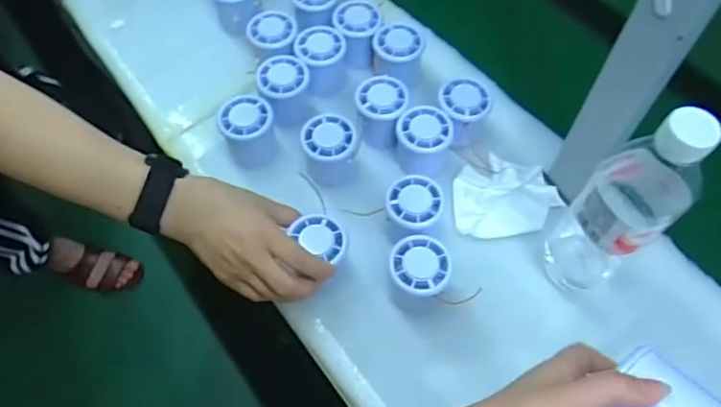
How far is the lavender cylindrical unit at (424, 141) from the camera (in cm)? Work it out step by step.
Edge pixels: (425, 105), (425, 176)
True size ≈ 7.2 cm
Size in pixels = 176 − 105 = 71 px
Focal length ≈ 570 px
Depth = focal length × true size ÷ size in pixels = 570 × 7.2 ÷ 71 = 57.8 cm
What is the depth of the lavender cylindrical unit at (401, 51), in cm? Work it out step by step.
Edge pixels: (409, 25), (409, 88)
True size ≈ 7.0 cm
Size in pixels = 88 − 25 = 63 px
Depth = focal length × true size ÷ size in pixels = 570 × 7.0 ÷ 63 = 63.3 cm
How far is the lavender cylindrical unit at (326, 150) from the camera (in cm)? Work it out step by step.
Edge pixels: (329, 113), (330, 187)
True size ≈ 7.5 cm
Size in pixels = √((330 − 329)² + (187 − 113)²) = 74 px
Depth = focal length × true size ÷ size in pixels = 570 × 7.5 ÷ 74 = 57.8 cm
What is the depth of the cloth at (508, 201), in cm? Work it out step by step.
Edge pixels: (452, 203), (564, 203)
True size ≈ 11.3 cm
Size in pixels = 564 − 452 = 112 px
Depth = focal length × true size ÷ size in pixels = 570 × 11.3 ÷ 112 = 57.5 cm
